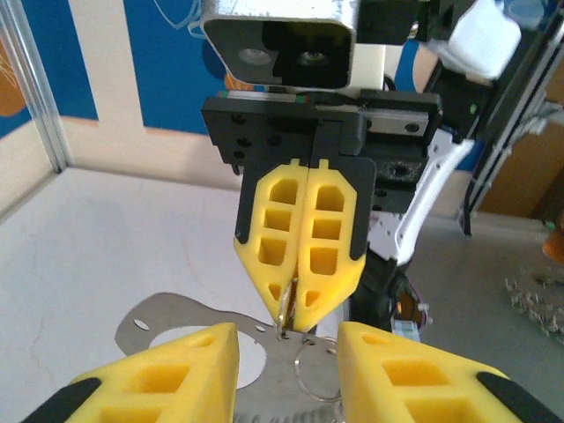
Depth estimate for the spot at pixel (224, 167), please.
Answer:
Somewhere near 86.1 cm.
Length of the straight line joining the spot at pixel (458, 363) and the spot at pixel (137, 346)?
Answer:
Best guess: 55.7 cm.
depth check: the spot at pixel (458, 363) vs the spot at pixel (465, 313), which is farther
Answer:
The spot at pixel (465, 313), I'd say.
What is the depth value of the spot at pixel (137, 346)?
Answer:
Close to 52.8 cm.
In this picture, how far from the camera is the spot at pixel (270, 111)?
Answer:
Roughly 14.6 cm.
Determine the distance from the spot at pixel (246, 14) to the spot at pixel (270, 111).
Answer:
Best guess: 5.5 cm.
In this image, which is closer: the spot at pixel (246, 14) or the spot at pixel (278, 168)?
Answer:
That would be the spot at pixel (246, 14).
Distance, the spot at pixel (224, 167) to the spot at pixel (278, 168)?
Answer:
I get 74.1 cm.
